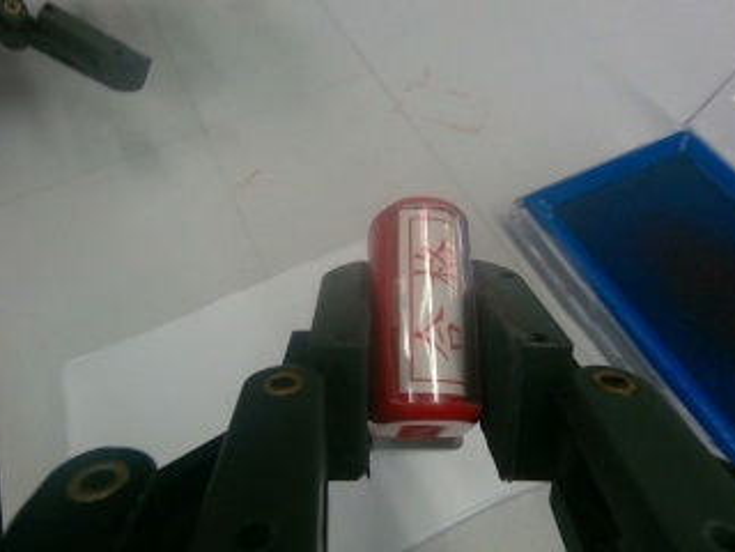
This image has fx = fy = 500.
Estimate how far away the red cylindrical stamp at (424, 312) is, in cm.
9.5
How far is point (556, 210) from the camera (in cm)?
19.2
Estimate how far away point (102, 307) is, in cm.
19.7
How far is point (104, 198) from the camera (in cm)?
22.4
